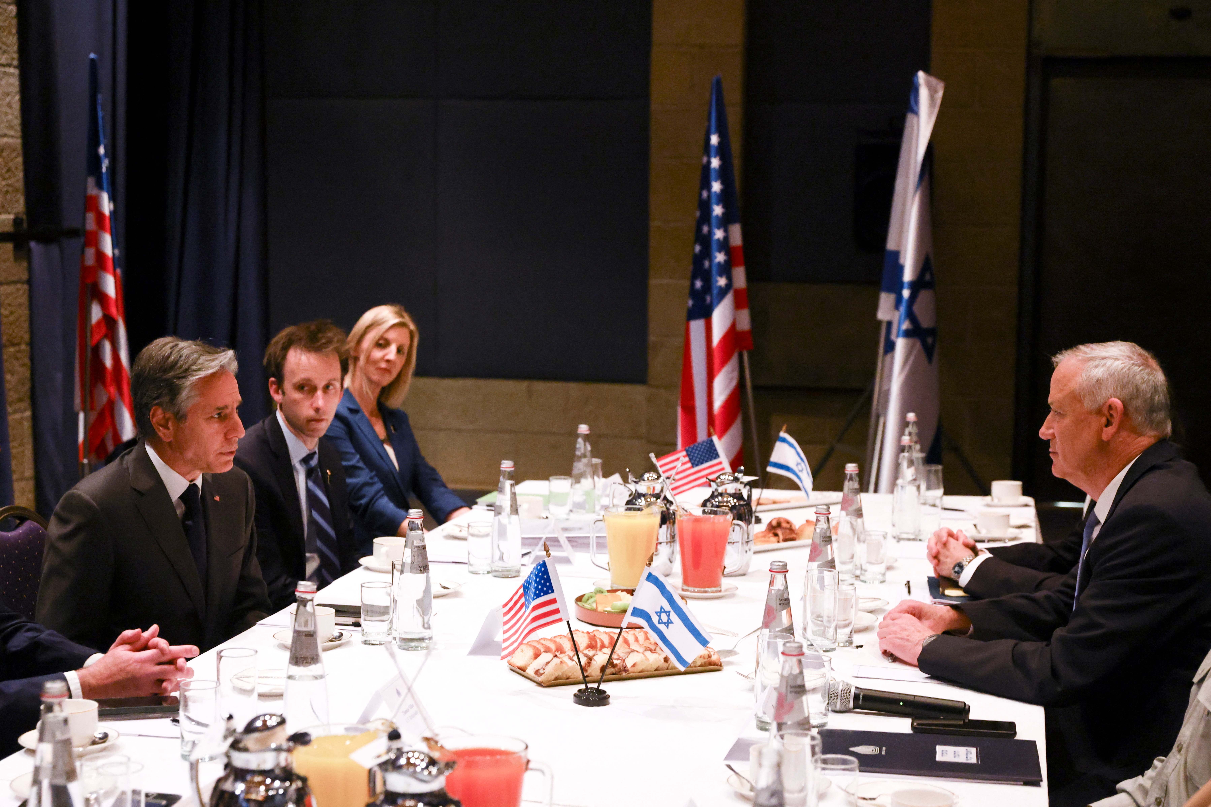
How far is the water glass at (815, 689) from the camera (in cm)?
183.3
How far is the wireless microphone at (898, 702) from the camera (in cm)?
188.7
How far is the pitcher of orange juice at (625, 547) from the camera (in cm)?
259.6
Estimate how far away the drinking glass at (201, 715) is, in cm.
163.7
